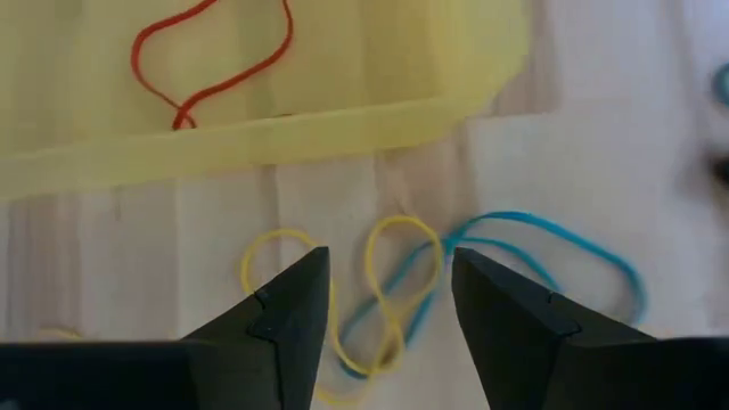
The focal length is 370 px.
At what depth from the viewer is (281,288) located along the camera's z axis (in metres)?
0.078

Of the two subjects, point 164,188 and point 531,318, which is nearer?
point 531,318

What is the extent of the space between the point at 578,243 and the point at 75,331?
219 mm

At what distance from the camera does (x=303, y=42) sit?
172 mm

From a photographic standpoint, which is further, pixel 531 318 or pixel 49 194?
pixel 49 194

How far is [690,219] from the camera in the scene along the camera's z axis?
15.5cm

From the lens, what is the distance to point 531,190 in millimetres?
159

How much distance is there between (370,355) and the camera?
153 mm

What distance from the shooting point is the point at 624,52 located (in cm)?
16.6

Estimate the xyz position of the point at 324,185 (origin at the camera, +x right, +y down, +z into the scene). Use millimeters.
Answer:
(-17, -9, 164)

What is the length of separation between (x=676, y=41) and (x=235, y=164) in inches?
8.07

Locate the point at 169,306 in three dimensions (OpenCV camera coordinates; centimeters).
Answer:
(-8.4, 4.4, 16.0)

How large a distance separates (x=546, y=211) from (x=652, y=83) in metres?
0.076

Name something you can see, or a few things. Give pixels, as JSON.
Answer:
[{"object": "blue band", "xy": [545, 223]}]

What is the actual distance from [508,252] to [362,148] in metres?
0.076

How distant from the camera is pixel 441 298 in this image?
15.5 cm

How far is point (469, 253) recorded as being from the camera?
0.102m
